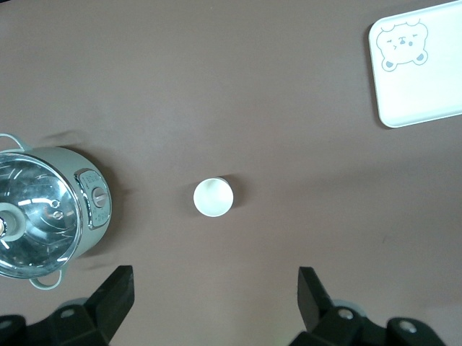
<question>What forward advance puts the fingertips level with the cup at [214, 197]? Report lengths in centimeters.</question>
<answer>Roughly 38.1 centimeters ahead of the tips.</answer>
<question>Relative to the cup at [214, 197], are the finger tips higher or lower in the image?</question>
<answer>In the image, the finger tips appear lower than the cup at [214, 197].</answer>
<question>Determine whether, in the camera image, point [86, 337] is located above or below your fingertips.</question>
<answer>In the camera image, point [86, 337] is below the fingertips.</answer>
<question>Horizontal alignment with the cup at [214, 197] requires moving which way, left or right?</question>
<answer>Should be left.</answer>
